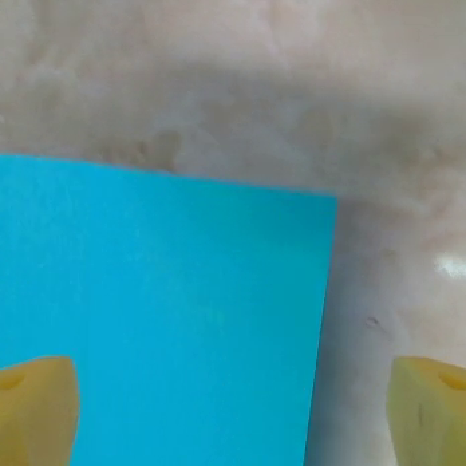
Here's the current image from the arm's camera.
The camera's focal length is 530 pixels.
[INFO] the blue paper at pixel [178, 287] distance (gripper tips) (inches): 3.5
